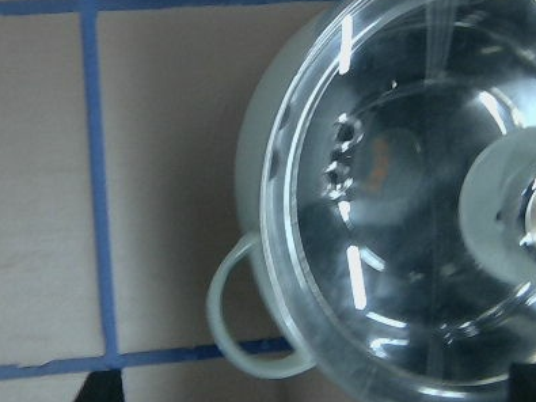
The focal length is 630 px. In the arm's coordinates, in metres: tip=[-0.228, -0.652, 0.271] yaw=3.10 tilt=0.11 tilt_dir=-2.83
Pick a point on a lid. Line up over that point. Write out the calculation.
Lid: pixel (476, 207)
Going straight down, the gripper lands at: (256, 256)
Error right in the picture ≈ 0.118 m
Error up in the picture ≈ 0.018 m
Picture right, in the arm's axes = (cos(yaw), sin(yaw)) = (cos(3.10), sin(3.10)) = (-0.999, 0.042)
Picture up, in the arm's axes = (-sin(yaw), cos(yaw)) = (-0.042, -0.999)
Move = error right × picture right + error up × picture up = 0.118 × (-0.999, 0.042) + 0.018 × (-0.042, -0.999) = (-0.119, -0.013) m
New position = tip + move = (-0.228, -0.652) + (-0.119, -0.013) = (-0.347, -0.665) m
Distance to move = √((-0.119)² + (-0.013)²) = 0.120 m
Lined up before the move (within 0.02 m)? 0.120 ≥ 0.02, so no
